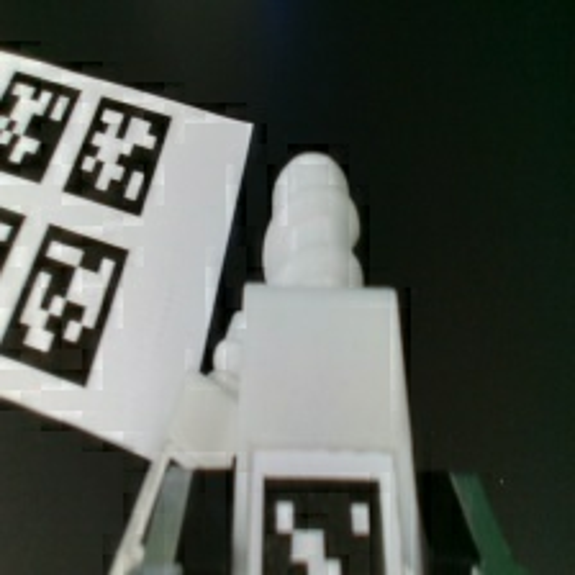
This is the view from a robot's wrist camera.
Does the spot at (378,204) appear closer to the camera than the spot at (193,57) in this picture?
A) Yes
B) No
Answer: A
Does the spot at (478,283) appear closer to the camera than the spot at (473,152) in this picture?
A) Yes
B) No
Answer: A
depth from camera for the spot at (317,111)
A) 256 mm
B) 169 mm
Answer: A
